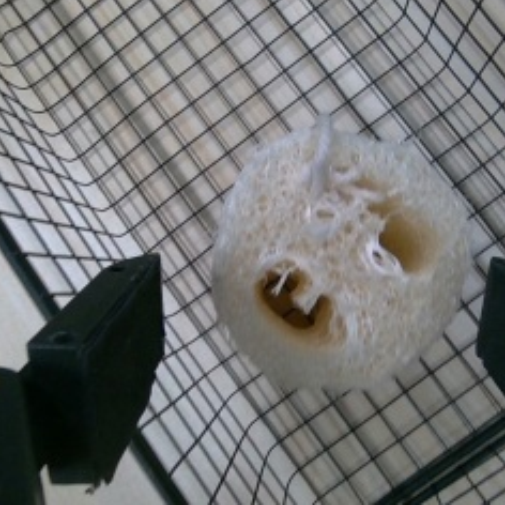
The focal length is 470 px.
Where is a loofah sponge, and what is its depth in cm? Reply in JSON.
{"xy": [341, 249], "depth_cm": 10.6}
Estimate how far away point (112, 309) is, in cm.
7.5
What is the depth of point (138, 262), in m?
0.093
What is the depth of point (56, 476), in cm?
6.9
